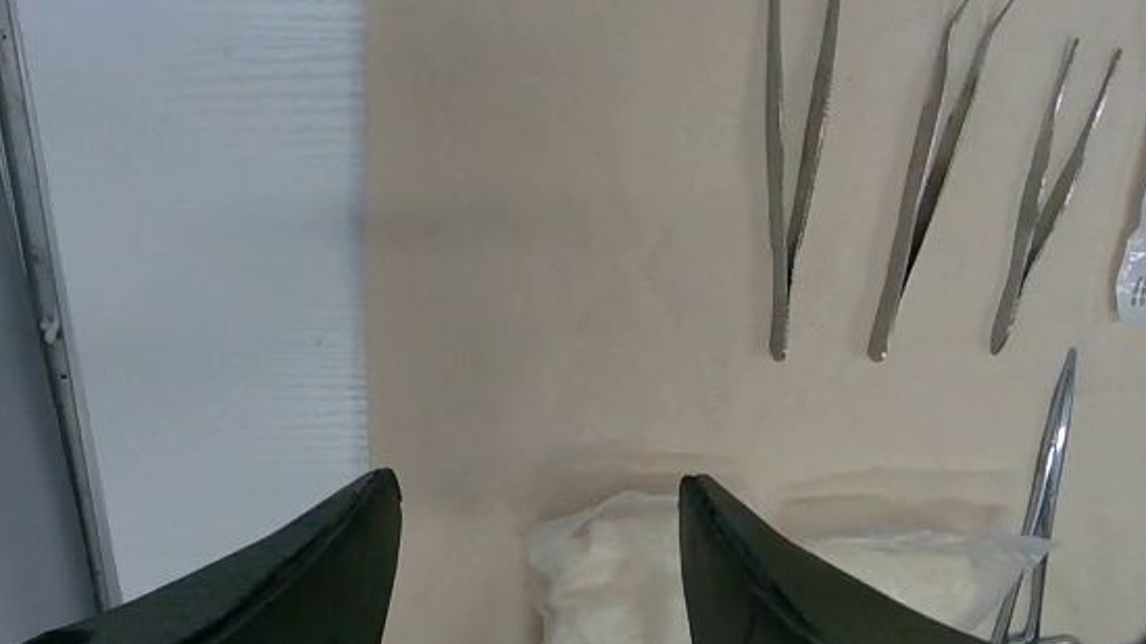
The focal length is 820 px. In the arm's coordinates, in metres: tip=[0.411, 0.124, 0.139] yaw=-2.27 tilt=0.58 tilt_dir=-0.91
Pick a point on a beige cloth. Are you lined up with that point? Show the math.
Beige cloth: pixel (569, 265)
Where the gripper would land: (507, 331)
Error right in the picture ~ 0.020 m
Error up in the picture ~ 0.021 m
Picture right, in the arm's axes = (cos(yaw), sin(yaw)) = (cos(-2.27), sin(-2.27)) = (-0.644, -0.765)
Picture up, in the arm's axes = (-sin(yaw), cos(yaw)) = (0.765, -0.644)
Move = error right * picture right + error up * picture up = 0.020 * (-0.644, -0.765) + 0.021 * (0.765, -0.644) = (0.003, -0.029) m
Goal = tip + move = (0.411, 0.124) + (0.003, -0.029) = (0.414, 0.095) m
Distance to move = sqrt(0.003**2 + (-0.029)**2) = 0.029 m
Lined up (within 0.02 m)? 0.029 >= 0.02, so no
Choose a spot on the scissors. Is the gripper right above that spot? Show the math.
Scissors: pixel (1038, 522)
Where the gripper would land: (507, 331)
Error right in the picture ~ 0.206 m
Error up in the picture ~ -0.082 m
Picture right, in the arm's axes = (cos(yaw), sin(yaw)) = (cos(-2.27), sin(-2.27)) = (-0.644, -0.765)
Picture up, in the arm's axes = (-sin(yaw), cos(yaw)) = (0.765, -0.644)
Move = error right * picture right + error up * picture up = 0.206 * (-0.644, -0.765) + (-0.082) * (0.765, -0.644) = (-0.195, -0.105) m
Goal = tip + move = (0.411, 0.124) + (-0.195, -0.105) = (0.216, 0.019) m
Distance to move = sqrt((-0.195)**2 + (-0.105)**2) = 0.221 m
Lined up (within 0.02 m)? 0.221 >= 0.02, so no
